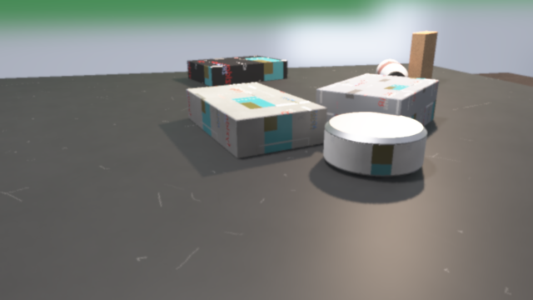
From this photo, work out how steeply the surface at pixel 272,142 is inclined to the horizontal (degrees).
90°.
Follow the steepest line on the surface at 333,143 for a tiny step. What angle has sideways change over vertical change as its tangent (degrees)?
0°.
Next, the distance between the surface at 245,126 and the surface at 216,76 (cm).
36.9 cm.
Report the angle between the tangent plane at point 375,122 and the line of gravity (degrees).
90°.
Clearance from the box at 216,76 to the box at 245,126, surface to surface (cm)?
19.0 cm.
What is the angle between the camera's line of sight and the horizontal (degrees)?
20°.
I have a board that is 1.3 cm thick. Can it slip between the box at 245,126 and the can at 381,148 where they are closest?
Yes.
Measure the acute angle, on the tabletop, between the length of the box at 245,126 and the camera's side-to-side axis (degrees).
64°.
